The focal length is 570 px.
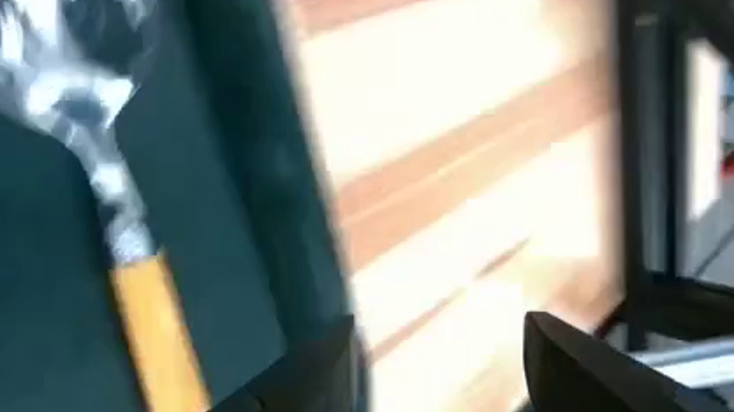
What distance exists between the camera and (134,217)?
0.544 feet

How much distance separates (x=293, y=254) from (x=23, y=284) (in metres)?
0.078

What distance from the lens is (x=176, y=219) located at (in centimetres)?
17.6

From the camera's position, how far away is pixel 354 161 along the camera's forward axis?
223 mm

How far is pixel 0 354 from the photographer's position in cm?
14.9

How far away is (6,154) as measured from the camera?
14.5 cm

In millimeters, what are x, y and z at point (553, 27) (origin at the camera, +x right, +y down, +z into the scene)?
(97, -93, 298)

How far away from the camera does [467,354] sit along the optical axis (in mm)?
292

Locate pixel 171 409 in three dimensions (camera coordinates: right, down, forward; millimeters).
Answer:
(-61, 64, 176)

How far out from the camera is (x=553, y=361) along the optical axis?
3.43 inches

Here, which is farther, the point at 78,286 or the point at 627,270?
the point at 627,270

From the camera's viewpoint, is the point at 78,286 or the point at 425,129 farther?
the point at 425,129

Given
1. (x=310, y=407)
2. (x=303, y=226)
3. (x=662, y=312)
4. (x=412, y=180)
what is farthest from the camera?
(x=662, y=312)

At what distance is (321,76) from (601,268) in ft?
0.855

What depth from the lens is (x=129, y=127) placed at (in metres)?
0.163

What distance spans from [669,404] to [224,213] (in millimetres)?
147

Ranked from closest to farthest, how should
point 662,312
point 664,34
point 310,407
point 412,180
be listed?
point 310,407 < point 412,180 < point 664,34 < point 662,312

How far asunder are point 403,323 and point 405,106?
0.095m

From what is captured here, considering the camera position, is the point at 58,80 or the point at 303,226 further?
the point at 303,226

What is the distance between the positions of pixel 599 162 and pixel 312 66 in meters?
0.223

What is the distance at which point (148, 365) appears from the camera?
172 mm

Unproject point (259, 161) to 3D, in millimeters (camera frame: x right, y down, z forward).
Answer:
(-34, -14, 184)

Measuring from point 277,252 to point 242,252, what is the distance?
1.2 cm
